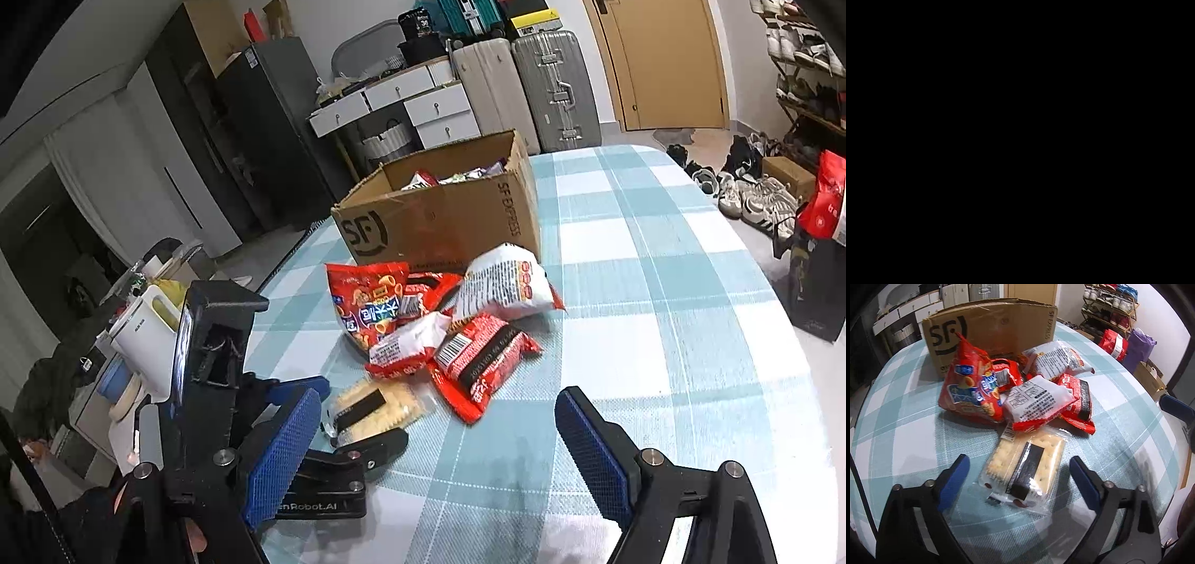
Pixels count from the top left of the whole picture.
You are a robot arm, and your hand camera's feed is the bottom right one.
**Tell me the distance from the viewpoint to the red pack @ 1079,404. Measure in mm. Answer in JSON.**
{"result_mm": 136}

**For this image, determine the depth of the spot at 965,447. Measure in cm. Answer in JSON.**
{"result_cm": 14}

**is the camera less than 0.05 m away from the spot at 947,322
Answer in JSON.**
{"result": false}

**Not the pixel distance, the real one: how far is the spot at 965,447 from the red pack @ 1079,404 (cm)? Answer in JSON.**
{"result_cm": 14}

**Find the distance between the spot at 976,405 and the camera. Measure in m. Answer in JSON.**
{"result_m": 0.12}

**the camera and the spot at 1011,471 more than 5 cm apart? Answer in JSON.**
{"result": true}

